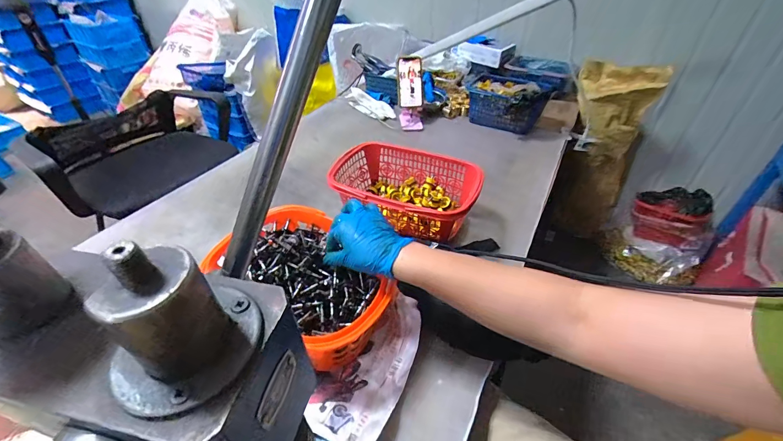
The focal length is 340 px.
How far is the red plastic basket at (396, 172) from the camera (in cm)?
70.9
